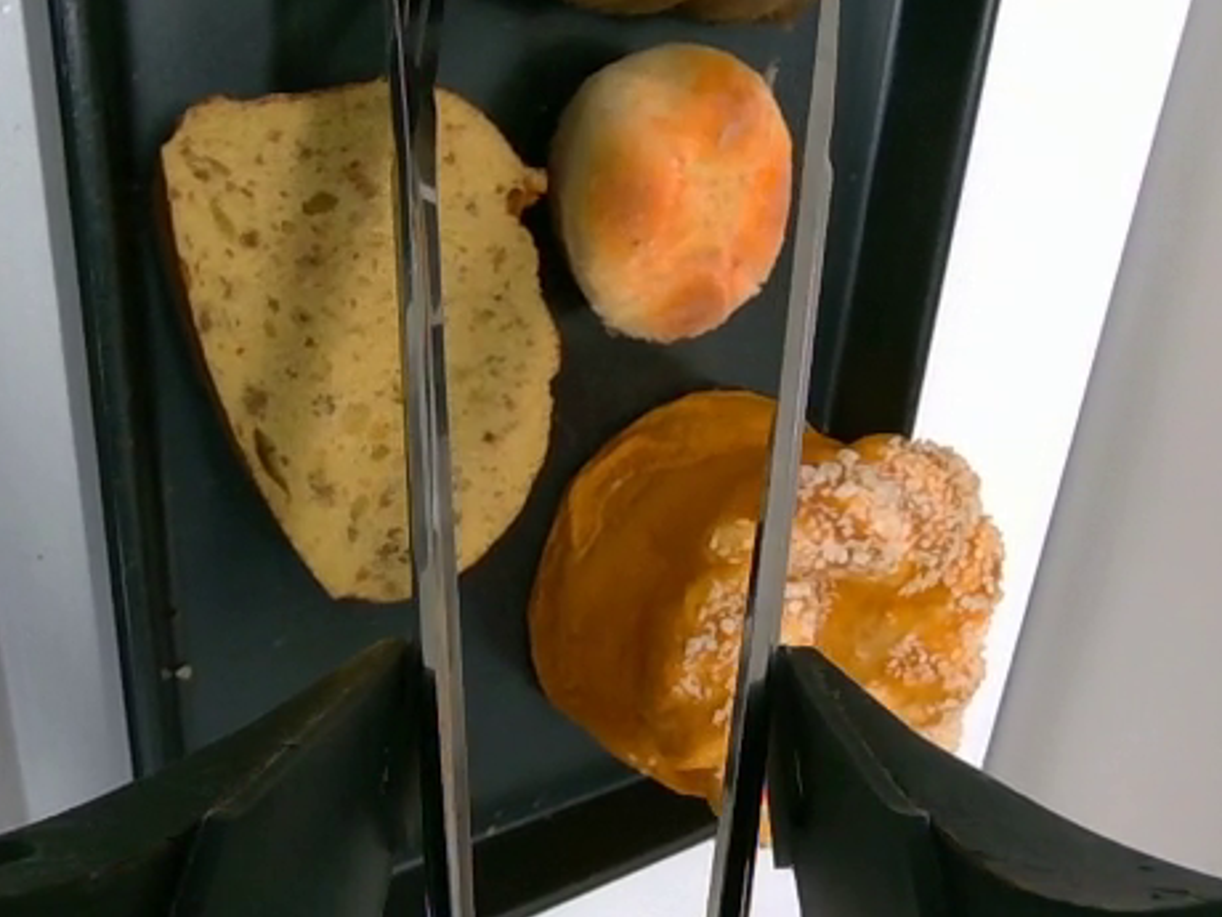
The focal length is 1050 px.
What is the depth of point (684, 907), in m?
0.403
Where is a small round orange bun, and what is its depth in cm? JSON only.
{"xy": [673, 147], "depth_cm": 22.7}
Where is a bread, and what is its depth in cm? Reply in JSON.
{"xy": [277, 182], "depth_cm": 19.2}
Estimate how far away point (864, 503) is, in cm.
24.6
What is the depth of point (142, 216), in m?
0.194
